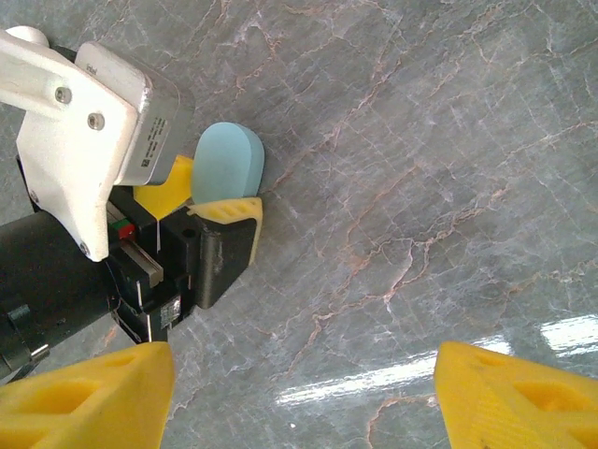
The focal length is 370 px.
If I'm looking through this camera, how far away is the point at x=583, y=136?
0.175 m
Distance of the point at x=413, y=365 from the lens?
0.216 m
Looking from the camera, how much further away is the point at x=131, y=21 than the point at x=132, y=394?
0.194 m
